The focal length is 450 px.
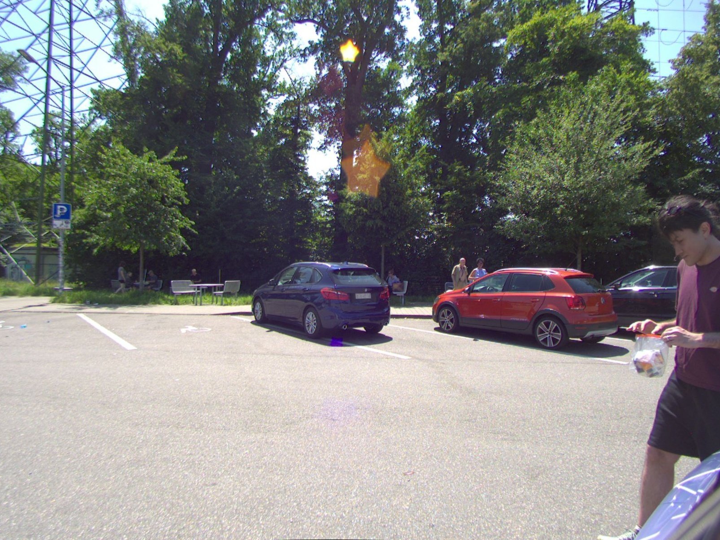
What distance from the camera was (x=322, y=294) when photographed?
9.04 metres

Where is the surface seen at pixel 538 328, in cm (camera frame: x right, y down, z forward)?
(340, 106, 878)

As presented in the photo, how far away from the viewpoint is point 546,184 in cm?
1743

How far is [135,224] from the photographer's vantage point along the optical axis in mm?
17393

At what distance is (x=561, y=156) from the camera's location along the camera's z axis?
1982 cm

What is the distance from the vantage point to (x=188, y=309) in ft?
46.0

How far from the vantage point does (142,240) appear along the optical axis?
16.6 m

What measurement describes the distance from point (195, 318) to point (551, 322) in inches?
348

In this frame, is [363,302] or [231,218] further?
[231,218]

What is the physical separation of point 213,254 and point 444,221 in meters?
14.7

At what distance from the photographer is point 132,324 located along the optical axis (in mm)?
10745

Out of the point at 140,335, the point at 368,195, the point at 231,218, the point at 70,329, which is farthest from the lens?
the point at 231,218

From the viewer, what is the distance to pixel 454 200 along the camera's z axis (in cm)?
2490

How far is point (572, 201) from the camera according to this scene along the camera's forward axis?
1741 centimetres

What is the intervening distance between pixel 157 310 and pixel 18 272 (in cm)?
3170

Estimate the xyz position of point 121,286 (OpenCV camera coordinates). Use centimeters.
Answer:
(-1121, 77, 2032)

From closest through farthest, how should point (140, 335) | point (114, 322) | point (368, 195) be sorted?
point (140, 335) < point (114, 322) < point (368, 195)

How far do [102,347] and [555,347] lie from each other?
26.8 ft

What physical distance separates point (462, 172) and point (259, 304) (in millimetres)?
17602

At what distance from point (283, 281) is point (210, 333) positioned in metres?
2.12

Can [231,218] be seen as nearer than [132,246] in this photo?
No

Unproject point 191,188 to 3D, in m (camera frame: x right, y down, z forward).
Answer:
(-10.02, -4.67, 26.01)

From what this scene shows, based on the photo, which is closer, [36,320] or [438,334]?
[438,334]
